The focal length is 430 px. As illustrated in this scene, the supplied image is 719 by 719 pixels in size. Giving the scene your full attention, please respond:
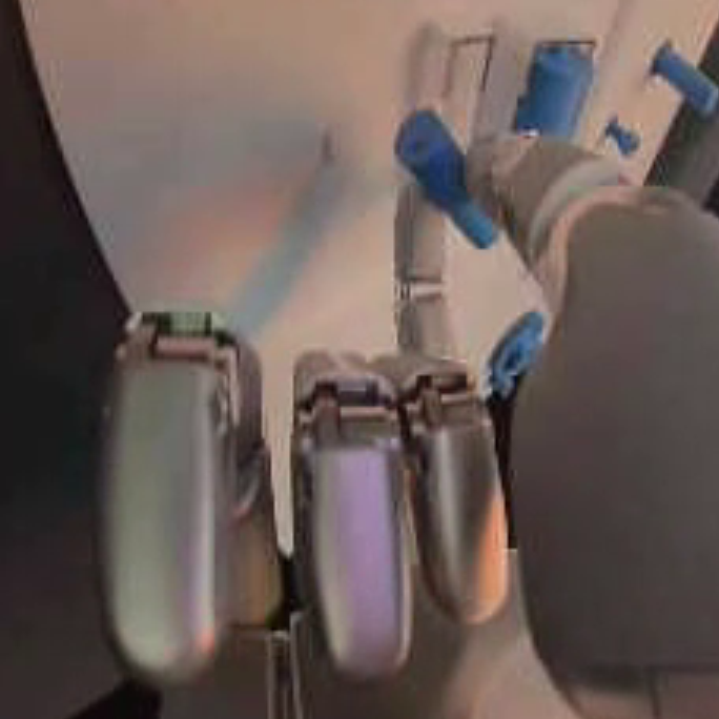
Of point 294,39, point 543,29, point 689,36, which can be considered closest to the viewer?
point 294,39

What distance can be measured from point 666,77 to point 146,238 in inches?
10.72

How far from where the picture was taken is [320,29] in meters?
0.112

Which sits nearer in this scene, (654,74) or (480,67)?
(480,67)

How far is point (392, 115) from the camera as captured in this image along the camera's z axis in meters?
0.145

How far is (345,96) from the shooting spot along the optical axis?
131 millimetres

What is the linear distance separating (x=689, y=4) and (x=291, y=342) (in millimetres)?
291

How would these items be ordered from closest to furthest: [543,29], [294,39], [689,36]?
[294,39] < [543,29] < [689,36]

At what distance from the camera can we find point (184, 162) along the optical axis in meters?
0.118

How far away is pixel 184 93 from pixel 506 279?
0.754 ft

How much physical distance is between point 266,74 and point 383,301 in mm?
117

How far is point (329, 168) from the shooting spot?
147 millimetres

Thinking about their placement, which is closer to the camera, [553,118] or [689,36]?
[553,118]

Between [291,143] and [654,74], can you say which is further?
[654,74]

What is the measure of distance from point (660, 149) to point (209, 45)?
0.371 meters

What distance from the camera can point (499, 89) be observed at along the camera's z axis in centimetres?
14.3

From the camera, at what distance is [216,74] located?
106 millimetres

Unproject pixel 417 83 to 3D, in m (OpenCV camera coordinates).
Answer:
(0.017, -0.079, 0.141)

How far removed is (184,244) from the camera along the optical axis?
0.442ft

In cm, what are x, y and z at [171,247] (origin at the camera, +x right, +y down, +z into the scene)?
(-6.1, -2.6, 13.3)

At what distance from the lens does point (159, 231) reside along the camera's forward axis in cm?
12.7

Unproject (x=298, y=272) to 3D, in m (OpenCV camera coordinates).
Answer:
(-0.025, -0.027, 0.170)

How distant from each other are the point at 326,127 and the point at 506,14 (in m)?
0.078
